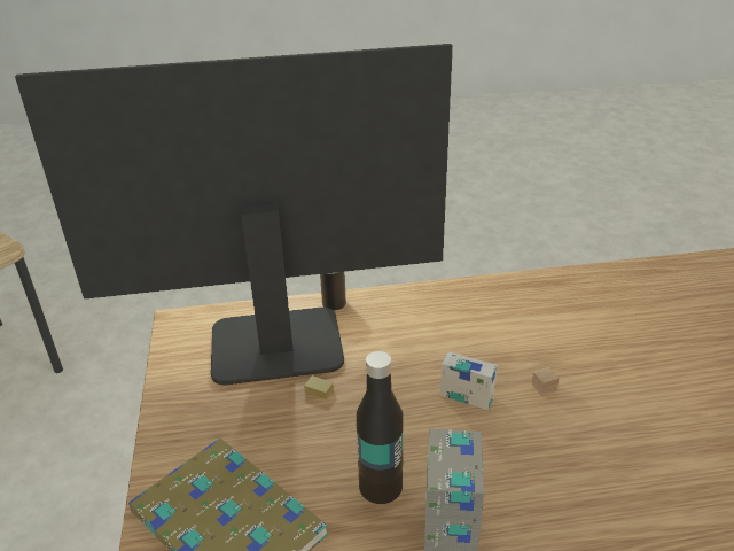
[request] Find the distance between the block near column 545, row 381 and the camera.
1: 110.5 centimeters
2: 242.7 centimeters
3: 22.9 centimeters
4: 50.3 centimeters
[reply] 1
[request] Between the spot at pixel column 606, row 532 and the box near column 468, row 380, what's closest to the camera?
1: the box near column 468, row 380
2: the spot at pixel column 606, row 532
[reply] 2
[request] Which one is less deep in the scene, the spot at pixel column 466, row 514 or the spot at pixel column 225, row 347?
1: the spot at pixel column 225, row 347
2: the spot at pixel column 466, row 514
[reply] 2
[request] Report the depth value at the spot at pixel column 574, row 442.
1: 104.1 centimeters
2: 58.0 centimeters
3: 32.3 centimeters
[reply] 1
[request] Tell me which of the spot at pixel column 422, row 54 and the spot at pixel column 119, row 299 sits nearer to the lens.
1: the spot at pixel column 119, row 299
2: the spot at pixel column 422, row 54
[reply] 2
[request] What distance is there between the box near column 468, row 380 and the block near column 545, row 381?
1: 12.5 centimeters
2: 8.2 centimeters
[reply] 1
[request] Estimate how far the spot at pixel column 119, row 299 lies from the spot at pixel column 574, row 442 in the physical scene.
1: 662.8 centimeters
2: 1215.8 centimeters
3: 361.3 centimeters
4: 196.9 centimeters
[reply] 4
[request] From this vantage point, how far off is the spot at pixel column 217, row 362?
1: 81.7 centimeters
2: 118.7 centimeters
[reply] 2
